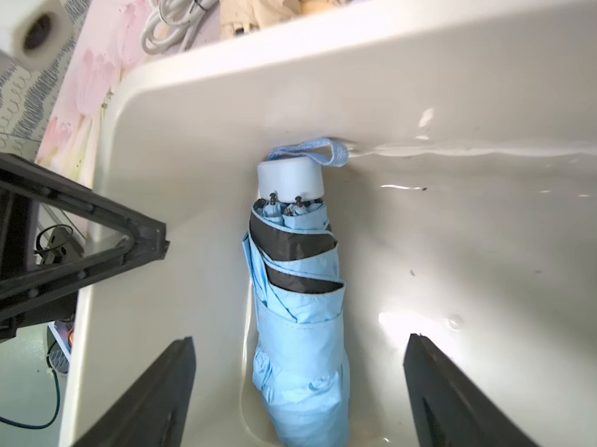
the sky-blue umbrella at pixel (299, 316) along-axis offset from the gripper tips = 5.5 centimetres
